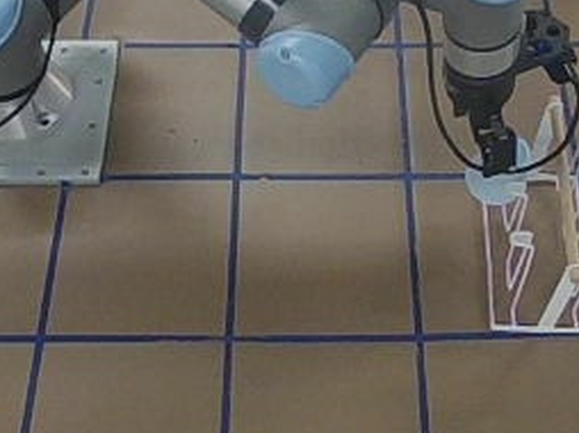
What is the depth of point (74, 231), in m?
1.14
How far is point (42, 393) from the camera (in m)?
1.03
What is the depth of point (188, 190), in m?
1.17
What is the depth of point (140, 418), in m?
1.01
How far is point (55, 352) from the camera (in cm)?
105.4
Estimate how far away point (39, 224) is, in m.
1.14
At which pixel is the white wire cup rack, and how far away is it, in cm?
(541, 256), 110.7 cm
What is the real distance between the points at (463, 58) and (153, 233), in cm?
51.0
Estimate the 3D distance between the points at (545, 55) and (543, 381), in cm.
40.6
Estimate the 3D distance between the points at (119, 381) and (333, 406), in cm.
26.5
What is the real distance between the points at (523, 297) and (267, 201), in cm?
36.3
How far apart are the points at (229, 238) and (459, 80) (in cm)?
41.1
